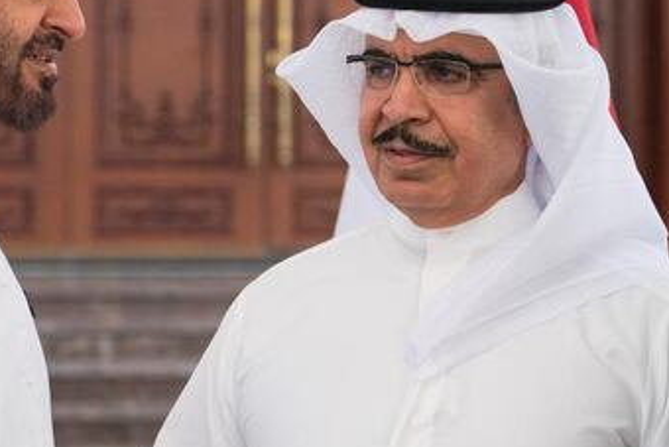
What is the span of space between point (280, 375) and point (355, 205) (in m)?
0.63

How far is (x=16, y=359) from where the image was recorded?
8.59 ft

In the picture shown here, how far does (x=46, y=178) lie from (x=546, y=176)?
265 inches

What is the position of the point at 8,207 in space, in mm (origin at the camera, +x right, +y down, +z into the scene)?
(-1361, -66, 9639)

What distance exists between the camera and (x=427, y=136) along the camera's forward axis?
298cm

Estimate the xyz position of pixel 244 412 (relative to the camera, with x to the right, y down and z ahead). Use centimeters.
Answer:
(-12, 25, 304)

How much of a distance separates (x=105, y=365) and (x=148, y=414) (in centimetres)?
36

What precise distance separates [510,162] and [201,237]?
6.76m

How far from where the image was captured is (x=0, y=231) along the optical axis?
9.59 meters

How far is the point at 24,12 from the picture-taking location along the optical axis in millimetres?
2625

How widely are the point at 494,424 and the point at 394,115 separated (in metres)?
0.42

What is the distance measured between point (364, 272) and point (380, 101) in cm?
25

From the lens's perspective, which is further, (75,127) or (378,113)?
(75,127)

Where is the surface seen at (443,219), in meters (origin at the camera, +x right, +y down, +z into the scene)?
(0.15, -0.01, 3.08)

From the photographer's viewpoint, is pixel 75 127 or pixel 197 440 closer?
pixel 197 440

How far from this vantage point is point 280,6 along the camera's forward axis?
380 inches

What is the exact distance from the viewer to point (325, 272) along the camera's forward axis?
3.15m

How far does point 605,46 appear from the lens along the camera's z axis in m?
9.75

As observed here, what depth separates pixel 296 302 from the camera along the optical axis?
311cm

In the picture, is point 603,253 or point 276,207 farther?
point 276,207

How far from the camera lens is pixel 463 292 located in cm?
296
